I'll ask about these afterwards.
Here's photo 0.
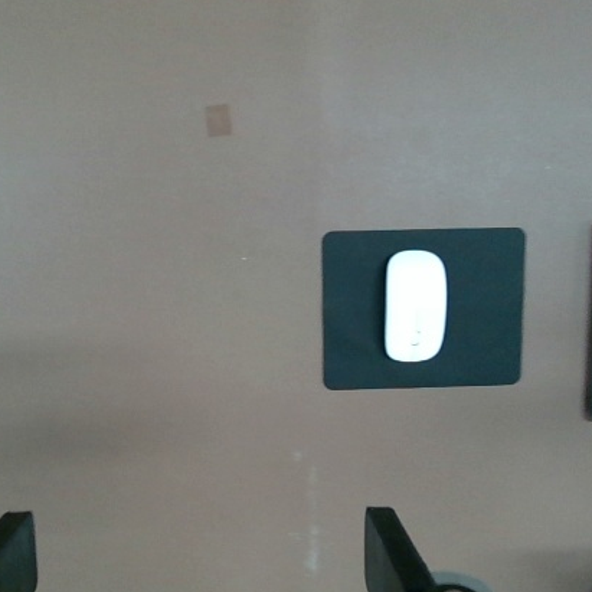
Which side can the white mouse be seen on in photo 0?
Right.
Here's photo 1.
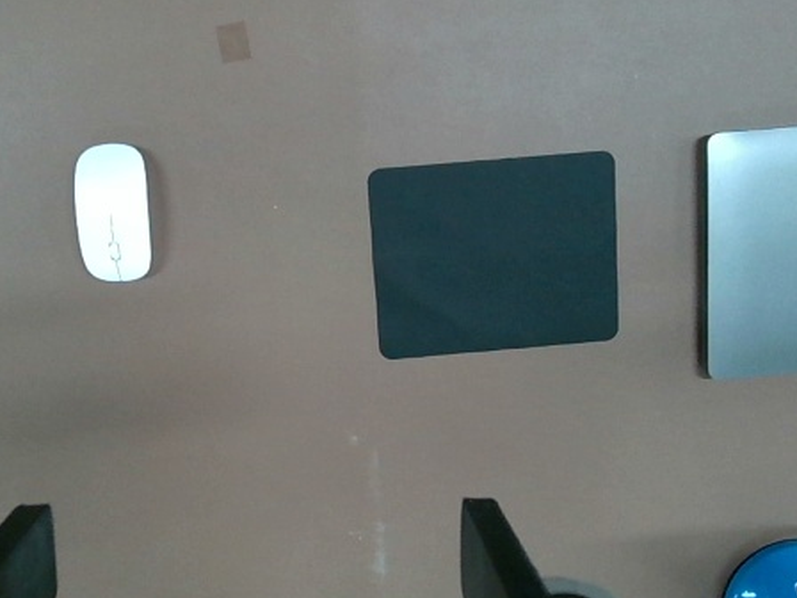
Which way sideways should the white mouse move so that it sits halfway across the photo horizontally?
Right.
